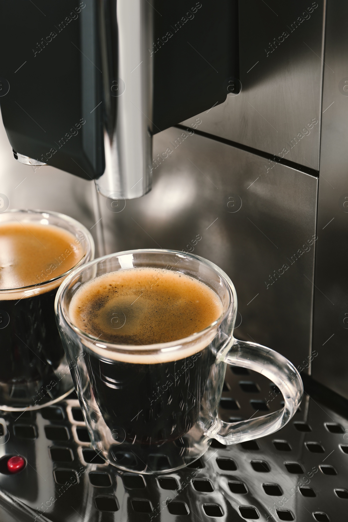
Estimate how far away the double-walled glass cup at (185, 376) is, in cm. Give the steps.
Opposite edges: (103, 256), (182, 467)
True span ≈ 10.2 cm
Span in the image = √((182 - 103)² + (467 - 256)²) = 225 px
Focal length ≈ 1300 px
Depth = focal length · true span / span in the image = 1300 · 10.2 / 225 = 58.9 cm
